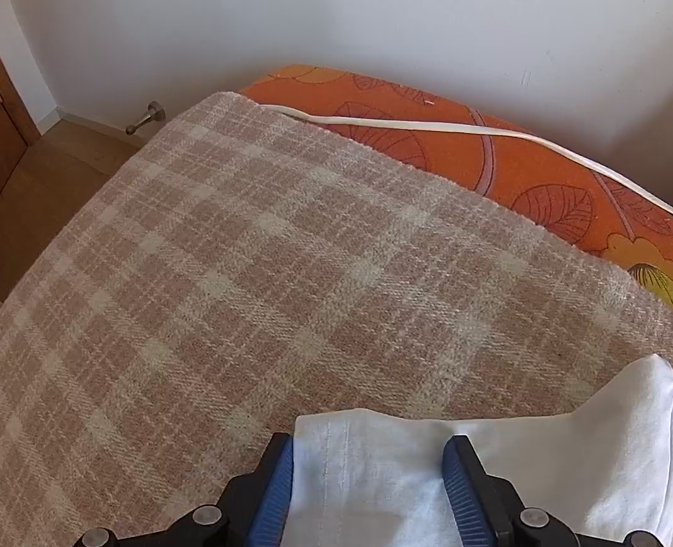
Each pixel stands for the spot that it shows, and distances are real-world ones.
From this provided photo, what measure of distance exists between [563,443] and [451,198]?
0.129m

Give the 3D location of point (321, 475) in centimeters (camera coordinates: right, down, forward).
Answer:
(-0.6, 6.5, 11.4)

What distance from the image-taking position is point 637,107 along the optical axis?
21.1cm

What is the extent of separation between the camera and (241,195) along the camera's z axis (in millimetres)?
209

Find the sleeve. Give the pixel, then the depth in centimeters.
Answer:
(363, 471), 11.5 centimeters

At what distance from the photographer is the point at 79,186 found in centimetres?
72.6

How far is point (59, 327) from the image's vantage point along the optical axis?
0.173m

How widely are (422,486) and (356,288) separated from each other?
0.089 metres

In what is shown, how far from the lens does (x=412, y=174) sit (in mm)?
203

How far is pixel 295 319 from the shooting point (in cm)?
16.8

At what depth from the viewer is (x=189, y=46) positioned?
0.457m

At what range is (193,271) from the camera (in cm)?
18.6

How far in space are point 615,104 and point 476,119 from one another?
13.0 centimetres

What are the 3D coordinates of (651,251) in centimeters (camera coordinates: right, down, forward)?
(17.4, -2.1, 16.5)

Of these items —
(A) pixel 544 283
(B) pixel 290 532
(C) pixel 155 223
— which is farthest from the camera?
(C) pixel 155 223

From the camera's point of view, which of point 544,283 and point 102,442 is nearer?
point 102,442

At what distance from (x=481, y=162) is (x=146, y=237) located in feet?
0.628

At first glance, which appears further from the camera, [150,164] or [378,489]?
[150,164]
